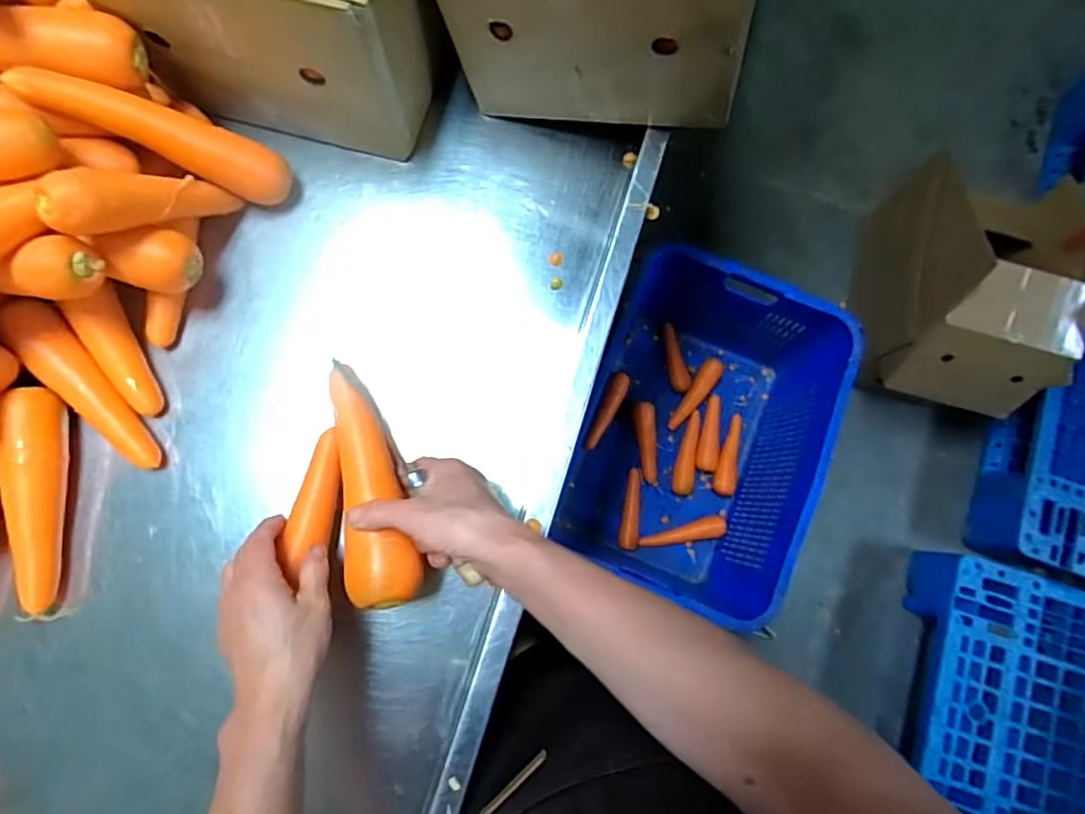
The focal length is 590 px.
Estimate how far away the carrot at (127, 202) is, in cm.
47.3
